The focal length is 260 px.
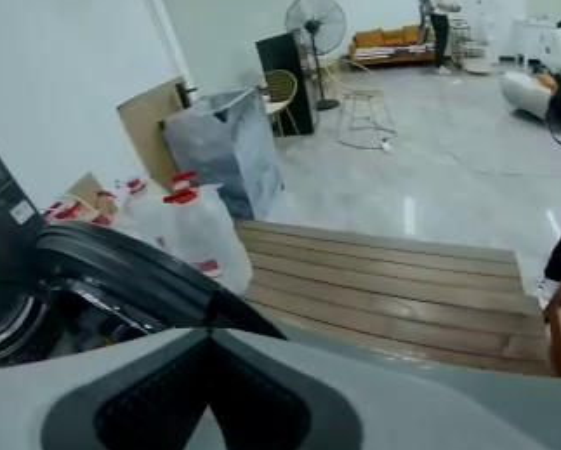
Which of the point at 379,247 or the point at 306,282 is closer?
the point at 306,282

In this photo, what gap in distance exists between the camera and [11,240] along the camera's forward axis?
0.32 m

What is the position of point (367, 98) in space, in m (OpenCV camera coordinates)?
(1.199, -1.622, 3.251)

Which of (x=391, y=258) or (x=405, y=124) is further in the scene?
(x=405, y=124)

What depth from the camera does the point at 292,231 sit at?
1475 millimetres

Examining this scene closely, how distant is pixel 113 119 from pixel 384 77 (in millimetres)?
4213

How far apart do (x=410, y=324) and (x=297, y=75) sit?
2292 mm

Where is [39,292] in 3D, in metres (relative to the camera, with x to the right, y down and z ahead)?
(-0.465, 0.151, 0.372)

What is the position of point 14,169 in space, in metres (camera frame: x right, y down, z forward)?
(-1.105, -0.220, 0.722)

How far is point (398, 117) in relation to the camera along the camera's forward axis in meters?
2.68

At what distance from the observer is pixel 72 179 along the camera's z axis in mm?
990

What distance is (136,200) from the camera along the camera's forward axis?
94.7cm

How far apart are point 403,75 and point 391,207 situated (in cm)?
340.8

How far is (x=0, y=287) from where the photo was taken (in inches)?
11.84

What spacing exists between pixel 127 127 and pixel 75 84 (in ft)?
1.26

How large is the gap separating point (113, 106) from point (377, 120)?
2.53 meters

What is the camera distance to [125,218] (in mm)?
690

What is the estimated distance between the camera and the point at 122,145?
1.24m

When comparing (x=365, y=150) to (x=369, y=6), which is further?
(x=369, y=6)

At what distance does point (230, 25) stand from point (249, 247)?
2389mm

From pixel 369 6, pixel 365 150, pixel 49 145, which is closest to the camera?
pixel 49 145

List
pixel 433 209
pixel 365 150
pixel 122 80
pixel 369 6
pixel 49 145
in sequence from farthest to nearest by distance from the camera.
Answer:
pixel 369 6 > pixel 365 150 > pixel 433 209 > pixel 122 80 > pixel 49 145

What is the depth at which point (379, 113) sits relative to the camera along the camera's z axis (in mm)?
2818
